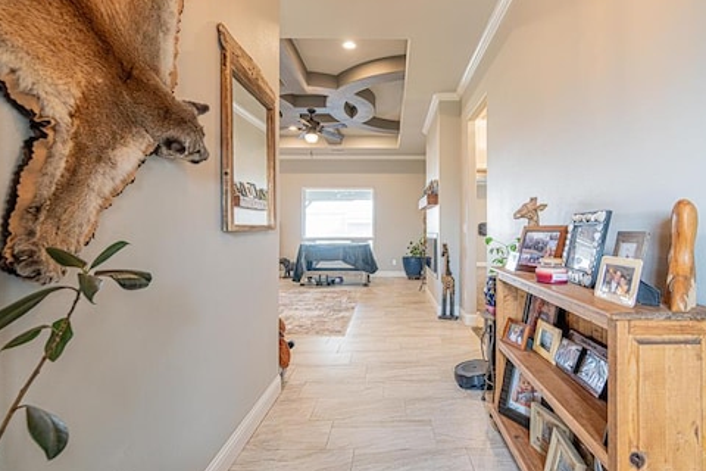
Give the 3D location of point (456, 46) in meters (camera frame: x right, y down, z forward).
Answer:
(0.98, -1.75, 3.26)

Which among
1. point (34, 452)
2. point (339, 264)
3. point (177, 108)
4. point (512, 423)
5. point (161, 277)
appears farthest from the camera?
point (339, 264)

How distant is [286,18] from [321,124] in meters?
3.23

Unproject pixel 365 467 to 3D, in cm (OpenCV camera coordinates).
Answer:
(7, 108, 173)

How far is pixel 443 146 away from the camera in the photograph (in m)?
4.46

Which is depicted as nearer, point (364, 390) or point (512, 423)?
point (512, 423)

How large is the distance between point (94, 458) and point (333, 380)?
1785 millimetres

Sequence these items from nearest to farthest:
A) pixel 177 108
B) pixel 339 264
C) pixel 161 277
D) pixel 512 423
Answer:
1. pixel 177 108
2. pixel 161 277
3. pixel 512 423
4. pixel 339 264

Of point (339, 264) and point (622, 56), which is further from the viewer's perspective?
point (339, 264)

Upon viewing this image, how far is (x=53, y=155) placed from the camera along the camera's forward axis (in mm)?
830

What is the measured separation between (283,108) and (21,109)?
16.6ft

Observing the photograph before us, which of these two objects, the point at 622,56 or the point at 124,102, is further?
the point at 622,56

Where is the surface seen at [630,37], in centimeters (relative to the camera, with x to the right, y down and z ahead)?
(102, -72, 121)

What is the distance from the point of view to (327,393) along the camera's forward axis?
248cm

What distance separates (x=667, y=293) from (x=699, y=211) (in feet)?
0.85

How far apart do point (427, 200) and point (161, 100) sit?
4.39m

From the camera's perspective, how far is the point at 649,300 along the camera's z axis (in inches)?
37.6

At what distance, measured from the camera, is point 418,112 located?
523cm

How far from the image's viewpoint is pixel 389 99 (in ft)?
18.9

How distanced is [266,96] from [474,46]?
2.13m

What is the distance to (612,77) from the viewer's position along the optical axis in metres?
1.32

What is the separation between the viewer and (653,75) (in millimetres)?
1098

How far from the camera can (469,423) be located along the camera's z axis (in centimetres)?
202
